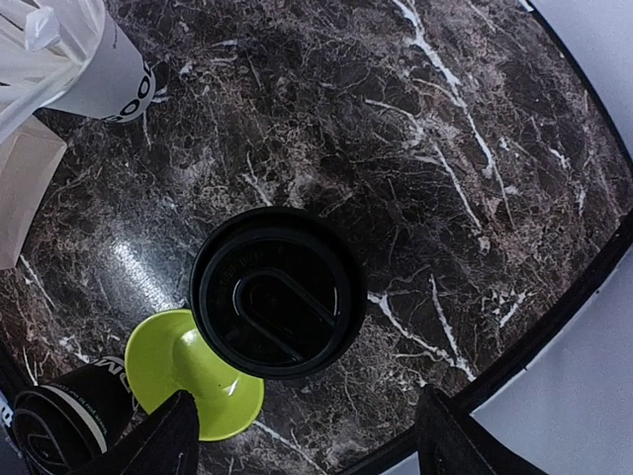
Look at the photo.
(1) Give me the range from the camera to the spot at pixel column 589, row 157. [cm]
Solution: 26.0
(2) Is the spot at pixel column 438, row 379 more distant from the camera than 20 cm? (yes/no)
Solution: Yes
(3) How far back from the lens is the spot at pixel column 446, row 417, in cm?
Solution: 7.6
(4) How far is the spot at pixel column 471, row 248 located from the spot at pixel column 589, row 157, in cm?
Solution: 17.8
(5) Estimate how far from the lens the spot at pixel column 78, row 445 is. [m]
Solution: 0.165
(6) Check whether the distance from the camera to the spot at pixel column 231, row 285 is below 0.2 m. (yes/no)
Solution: Yes
